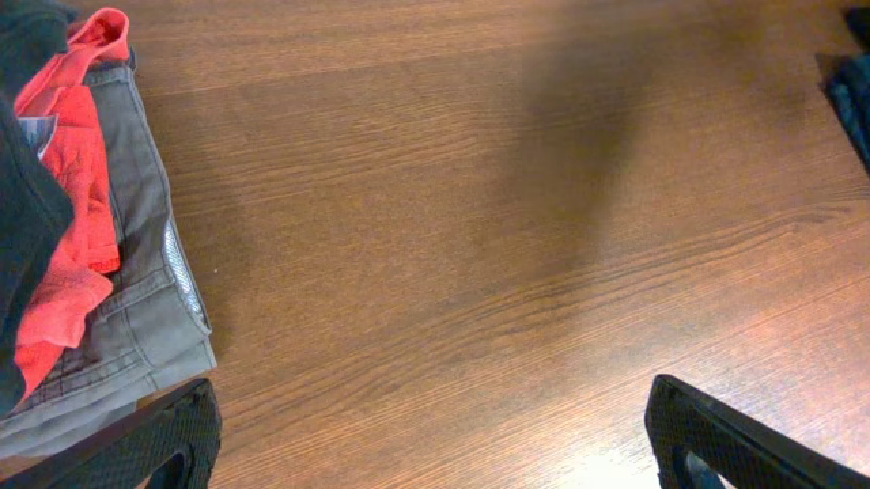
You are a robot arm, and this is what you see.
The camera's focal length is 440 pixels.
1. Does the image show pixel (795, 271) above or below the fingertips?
Above
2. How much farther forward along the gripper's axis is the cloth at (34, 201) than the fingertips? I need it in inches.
5.5 in
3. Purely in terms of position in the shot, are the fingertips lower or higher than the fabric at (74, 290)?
Lower
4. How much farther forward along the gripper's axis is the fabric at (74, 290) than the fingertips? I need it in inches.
5.0 in
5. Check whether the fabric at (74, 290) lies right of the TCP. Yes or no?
No
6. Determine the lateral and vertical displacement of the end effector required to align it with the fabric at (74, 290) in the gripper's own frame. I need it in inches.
Left: 7.6 in, down: 2.0 in
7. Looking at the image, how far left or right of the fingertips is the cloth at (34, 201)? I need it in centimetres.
Left: 20.7 cm
